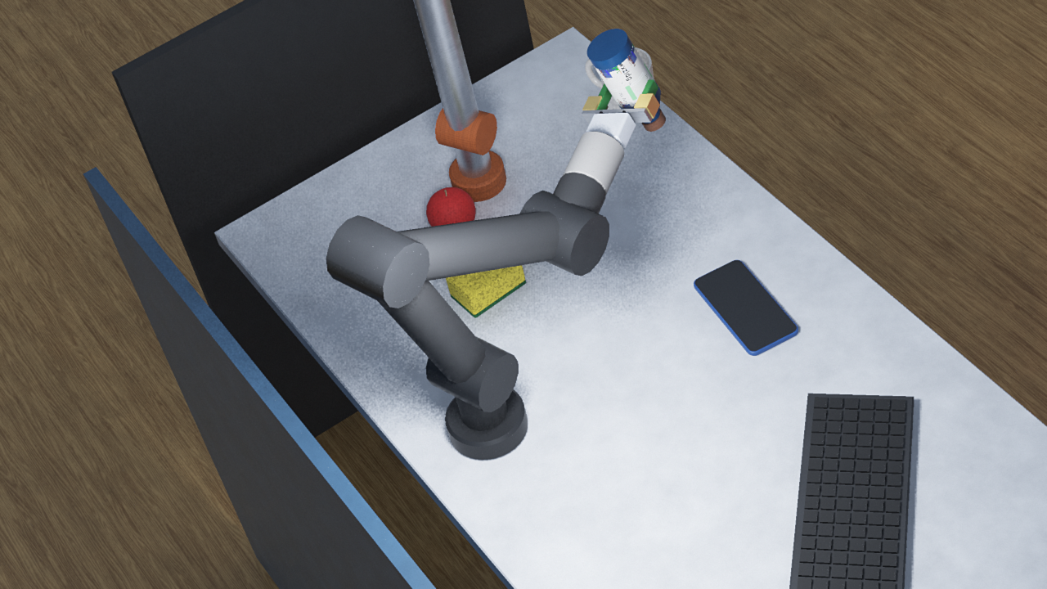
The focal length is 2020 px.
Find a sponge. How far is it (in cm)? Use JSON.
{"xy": [485, 288], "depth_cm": 268.3}
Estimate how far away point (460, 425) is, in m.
2.540
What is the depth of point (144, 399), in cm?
366.4
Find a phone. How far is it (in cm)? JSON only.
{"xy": [745, 307], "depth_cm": 262.9}
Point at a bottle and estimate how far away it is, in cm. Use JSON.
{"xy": [622, 71], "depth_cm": 248.2}
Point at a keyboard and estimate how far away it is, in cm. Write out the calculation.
Pixel: (853, 492)
Edge pixels: (798, 489), (908, 495)
Apparent size = √((908 − 798)² + (495 − 489)²) = 110 px
Physical size ≈ 13.0 cm
Distance = focal length × physical size ÷ apparent size = 2020 × 13.0 ÷ 110 = 238.7 cm
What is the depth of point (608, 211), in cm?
279.6
